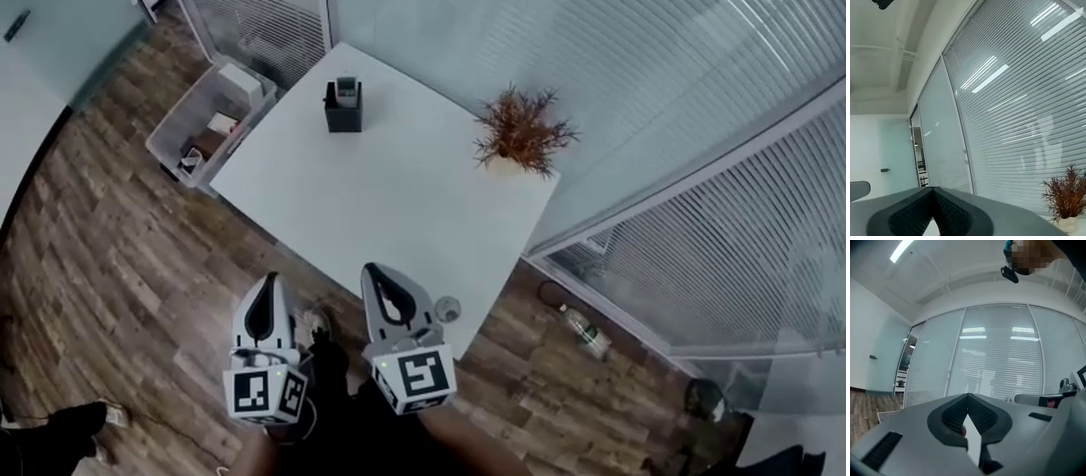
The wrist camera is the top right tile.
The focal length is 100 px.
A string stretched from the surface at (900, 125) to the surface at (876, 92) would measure 1.39 m.
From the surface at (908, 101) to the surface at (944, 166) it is 2.36 m.
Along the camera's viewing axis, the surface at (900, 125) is 2.40 m out.
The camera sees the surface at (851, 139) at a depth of 1.46 m.
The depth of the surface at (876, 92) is 2.35 m.
